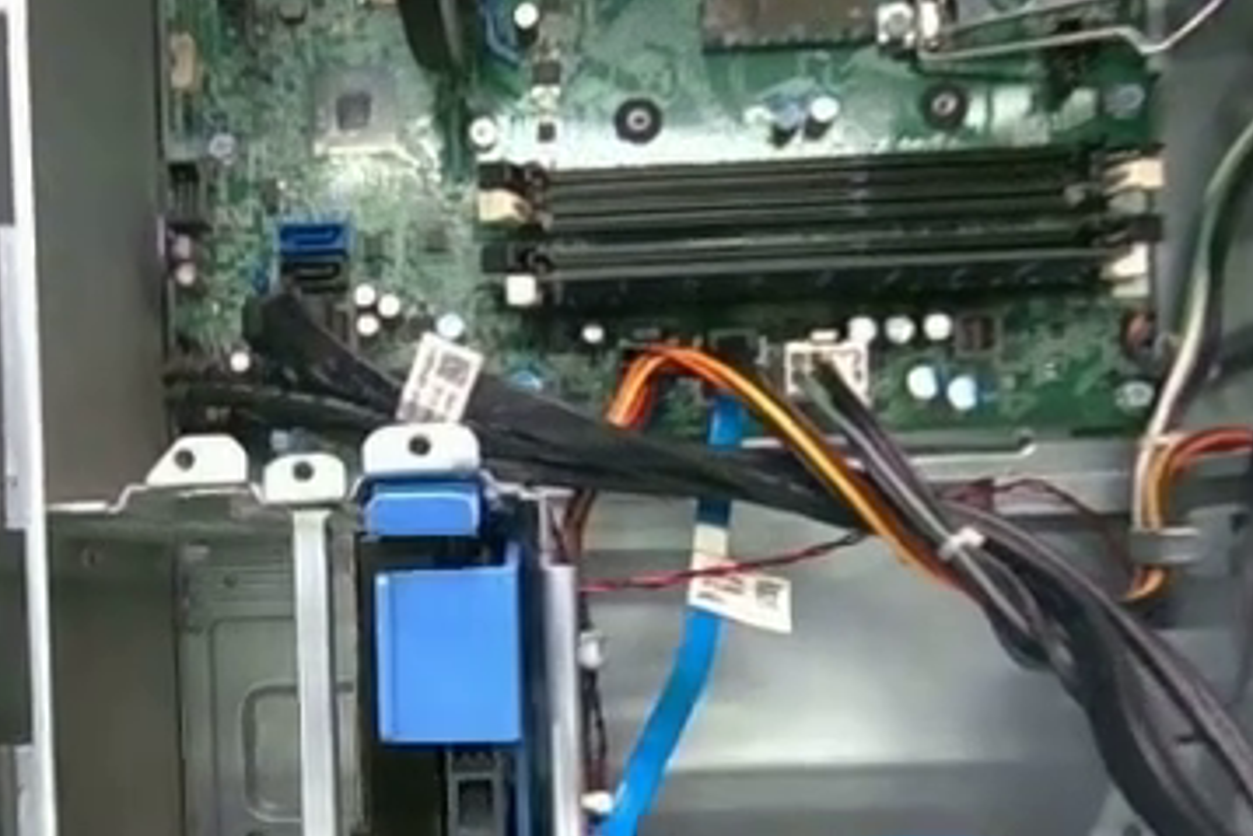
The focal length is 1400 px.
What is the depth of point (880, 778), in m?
0.361
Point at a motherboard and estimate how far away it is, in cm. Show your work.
Location: (575, 57)
Edge pixels: (166, 94), (1153, 94)
Size in pixels = 1153 - 166 = 987 px
True size ≈ 24.3 cm
Depth = focal length · true size / size in pixels = 1400 · 24.3 / 987 = 34.5 cm
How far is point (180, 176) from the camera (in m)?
0.345
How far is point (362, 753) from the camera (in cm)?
21.6
